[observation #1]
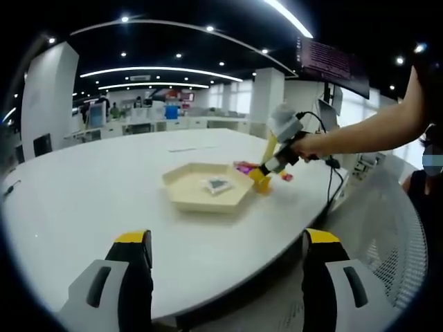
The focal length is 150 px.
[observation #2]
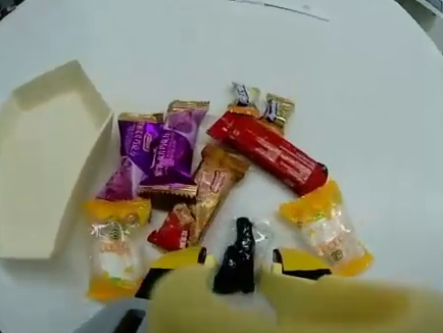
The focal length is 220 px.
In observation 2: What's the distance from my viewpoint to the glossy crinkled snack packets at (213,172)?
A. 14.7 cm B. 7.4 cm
A
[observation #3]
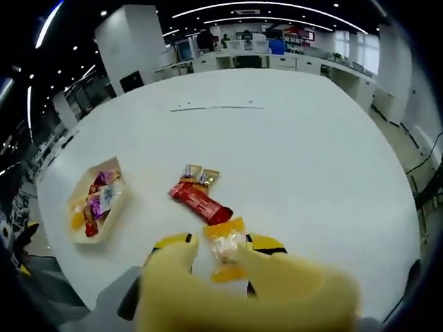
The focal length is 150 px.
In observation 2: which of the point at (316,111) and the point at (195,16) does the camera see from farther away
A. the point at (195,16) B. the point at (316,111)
A
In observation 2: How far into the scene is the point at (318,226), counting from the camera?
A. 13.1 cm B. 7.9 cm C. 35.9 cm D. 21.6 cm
A
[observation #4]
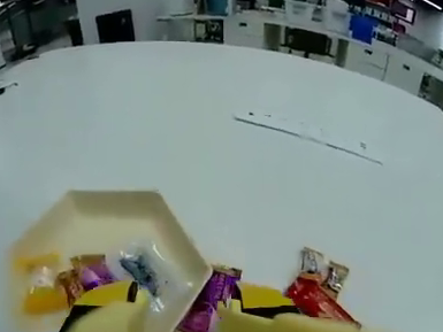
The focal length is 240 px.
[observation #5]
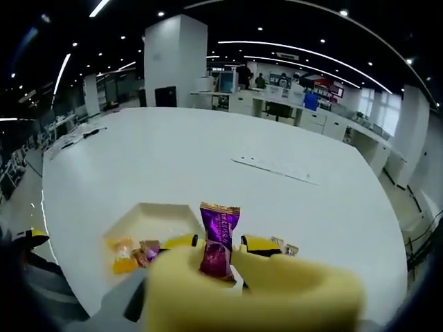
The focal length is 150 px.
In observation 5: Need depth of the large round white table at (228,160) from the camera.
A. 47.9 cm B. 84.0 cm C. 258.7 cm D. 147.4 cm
A
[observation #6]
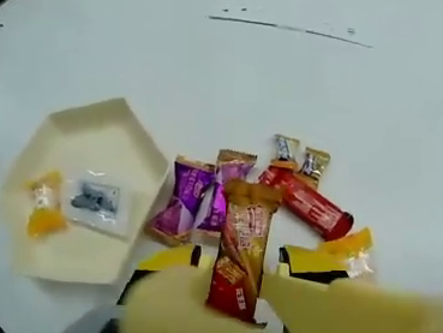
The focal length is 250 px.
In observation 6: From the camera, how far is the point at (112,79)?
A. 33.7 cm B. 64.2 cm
A
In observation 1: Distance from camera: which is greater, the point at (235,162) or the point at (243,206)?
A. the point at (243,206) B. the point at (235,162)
B
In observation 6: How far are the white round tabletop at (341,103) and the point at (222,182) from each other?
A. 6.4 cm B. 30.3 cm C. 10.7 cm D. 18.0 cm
D
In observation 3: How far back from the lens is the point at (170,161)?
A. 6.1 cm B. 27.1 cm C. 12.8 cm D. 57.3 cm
B
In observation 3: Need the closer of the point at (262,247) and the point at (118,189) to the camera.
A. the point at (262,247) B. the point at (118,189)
A
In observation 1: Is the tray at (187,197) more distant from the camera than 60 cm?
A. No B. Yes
A
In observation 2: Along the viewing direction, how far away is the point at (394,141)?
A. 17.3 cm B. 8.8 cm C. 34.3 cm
A
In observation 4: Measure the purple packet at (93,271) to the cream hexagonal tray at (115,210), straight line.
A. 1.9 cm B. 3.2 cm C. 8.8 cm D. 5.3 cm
C
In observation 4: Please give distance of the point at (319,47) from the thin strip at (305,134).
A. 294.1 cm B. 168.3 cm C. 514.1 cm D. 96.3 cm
A
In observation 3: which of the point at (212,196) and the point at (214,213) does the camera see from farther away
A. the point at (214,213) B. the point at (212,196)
B
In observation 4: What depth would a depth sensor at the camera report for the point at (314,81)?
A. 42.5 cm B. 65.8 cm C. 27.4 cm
B
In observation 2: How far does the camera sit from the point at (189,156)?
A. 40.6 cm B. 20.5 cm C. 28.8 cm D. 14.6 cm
D
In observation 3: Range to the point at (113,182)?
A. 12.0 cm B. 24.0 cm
B
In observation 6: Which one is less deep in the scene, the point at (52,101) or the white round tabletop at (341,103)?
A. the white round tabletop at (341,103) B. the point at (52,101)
A
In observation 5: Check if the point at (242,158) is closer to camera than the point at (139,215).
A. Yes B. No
B
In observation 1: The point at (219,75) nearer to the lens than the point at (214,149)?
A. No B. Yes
A
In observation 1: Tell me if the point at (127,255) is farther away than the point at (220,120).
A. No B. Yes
A
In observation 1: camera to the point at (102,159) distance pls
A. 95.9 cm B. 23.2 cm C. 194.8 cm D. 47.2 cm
D
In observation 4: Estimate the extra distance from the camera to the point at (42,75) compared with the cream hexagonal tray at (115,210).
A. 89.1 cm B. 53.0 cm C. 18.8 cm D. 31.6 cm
B
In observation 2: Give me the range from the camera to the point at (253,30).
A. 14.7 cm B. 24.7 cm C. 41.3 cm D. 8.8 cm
B
